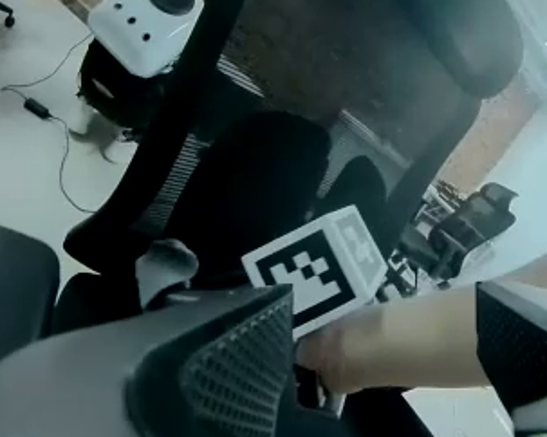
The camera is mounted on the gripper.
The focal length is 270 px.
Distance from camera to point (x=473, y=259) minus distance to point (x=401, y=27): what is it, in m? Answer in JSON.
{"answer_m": 1.917}

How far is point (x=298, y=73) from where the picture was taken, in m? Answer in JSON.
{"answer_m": 0.290}

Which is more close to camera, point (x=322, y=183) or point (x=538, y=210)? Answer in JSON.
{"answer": "point (x=322, y=183)"}

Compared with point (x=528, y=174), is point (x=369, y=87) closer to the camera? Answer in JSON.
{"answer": true}

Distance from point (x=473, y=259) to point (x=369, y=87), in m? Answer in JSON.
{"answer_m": 2.653}

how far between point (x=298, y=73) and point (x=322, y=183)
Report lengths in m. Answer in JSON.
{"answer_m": 0.150}

